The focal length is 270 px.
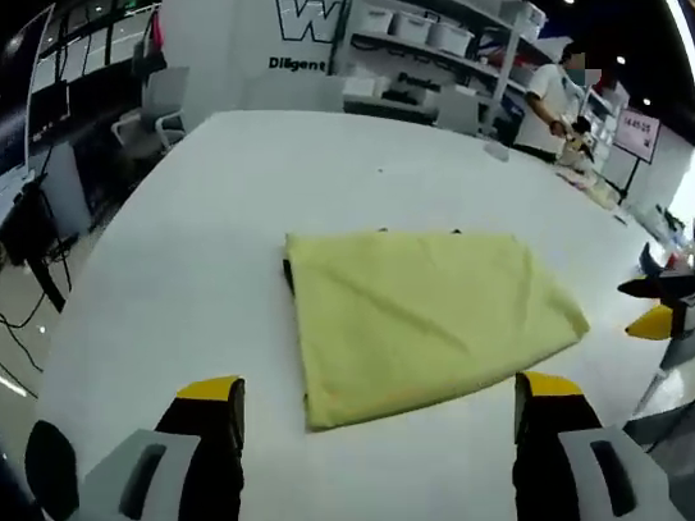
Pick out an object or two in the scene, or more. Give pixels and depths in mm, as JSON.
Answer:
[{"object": "white table", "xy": [186, 246], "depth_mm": 288}, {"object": "yellow garment", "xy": [416, 323], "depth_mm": 251}, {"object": "person", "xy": [559, 87], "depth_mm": 965}]

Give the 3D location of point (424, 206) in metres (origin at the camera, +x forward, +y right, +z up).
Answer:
(0.439, 0.128, 0.091)

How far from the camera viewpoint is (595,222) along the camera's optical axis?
2.097ft

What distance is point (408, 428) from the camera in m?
0.174

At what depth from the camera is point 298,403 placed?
181 mm

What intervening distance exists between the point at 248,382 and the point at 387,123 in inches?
39.36

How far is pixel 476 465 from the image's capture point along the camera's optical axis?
0.485 feet

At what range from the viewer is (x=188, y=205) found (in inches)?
13.88

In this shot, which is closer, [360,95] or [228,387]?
[228,387]

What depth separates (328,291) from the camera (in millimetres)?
265

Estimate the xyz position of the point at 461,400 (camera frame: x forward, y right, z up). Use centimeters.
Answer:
(19.4, 9.4, -11.9)

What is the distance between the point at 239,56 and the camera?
1.807 m

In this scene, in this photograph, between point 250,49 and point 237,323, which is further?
point 250,49

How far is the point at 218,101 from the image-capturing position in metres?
1.975

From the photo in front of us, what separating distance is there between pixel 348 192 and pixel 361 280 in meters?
0.205

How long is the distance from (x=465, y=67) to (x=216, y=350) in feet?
11.027

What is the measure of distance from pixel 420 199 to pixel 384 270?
218mm

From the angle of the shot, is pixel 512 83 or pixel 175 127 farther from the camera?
pixel 512 83
